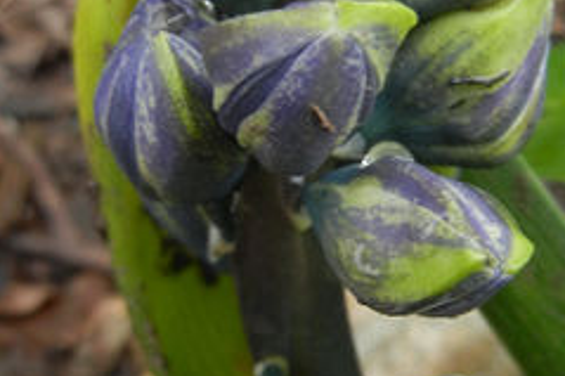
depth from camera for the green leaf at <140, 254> Close to 19.5 centimetres.
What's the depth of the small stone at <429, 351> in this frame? About 24.6 centimetres from the camera.
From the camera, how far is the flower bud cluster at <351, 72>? It's 15.5 centimetres away.
